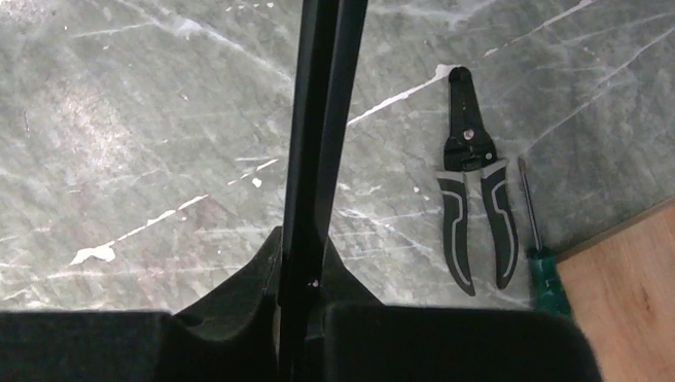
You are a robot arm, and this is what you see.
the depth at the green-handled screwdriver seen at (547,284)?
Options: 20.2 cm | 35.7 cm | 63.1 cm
35.7 cm
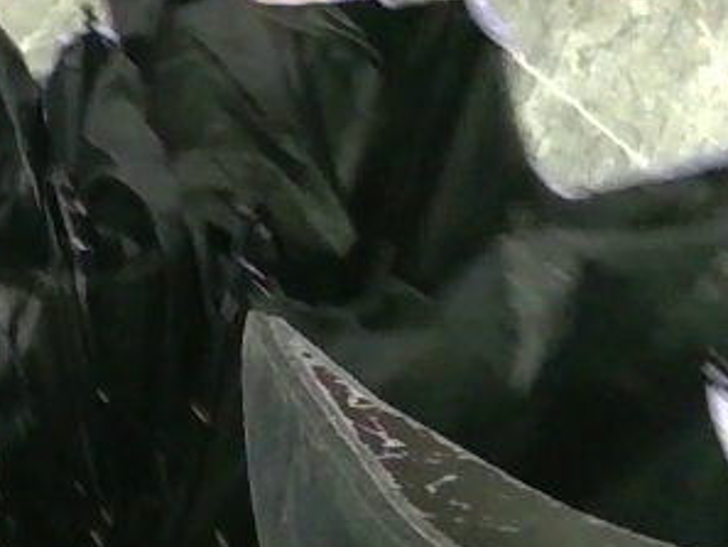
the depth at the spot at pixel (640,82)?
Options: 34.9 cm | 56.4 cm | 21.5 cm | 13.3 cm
56.4 cm
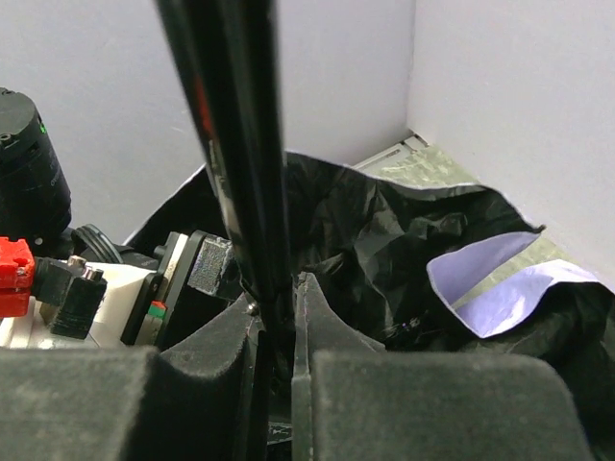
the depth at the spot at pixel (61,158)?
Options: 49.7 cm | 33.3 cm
49.7 cm
